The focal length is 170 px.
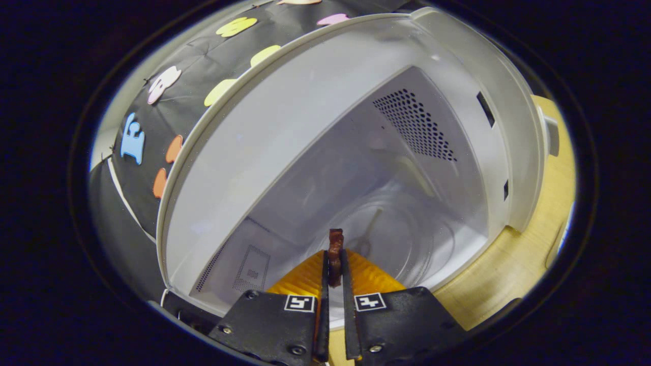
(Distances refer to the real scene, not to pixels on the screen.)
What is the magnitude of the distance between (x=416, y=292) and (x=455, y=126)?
10.5 cm

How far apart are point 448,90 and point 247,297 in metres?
0.155

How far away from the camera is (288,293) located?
2.68 inches

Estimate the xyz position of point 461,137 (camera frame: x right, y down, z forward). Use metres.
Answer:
(0.083, -0.034, 0.072)

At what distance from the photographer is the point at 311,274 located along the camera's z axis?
93mm

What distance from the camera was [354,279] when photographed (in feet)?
0.271

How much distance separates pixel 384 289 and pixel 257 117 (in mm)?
109

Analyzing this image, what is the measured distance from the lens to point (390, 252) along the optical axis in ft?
0.627

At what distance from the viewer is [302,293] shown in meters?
0.069

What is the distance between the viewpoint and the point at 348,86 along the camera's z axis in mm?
50

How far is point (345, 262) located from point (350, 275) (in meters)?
0.018

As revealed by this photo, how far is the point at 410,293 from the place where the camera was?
2.18 inches

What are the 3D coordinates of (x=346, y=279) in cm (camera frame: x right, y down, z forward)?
(1.1, 6.4, 8.3)

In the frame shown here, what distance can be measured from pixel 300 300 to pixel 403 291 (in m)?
0.049

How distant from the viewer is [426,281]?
129mm

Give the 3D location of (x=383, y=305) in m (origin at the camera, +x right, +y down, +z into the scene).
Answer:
(0.025, 0.060, 0.051)

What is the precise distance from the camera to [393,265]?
17.4 cm
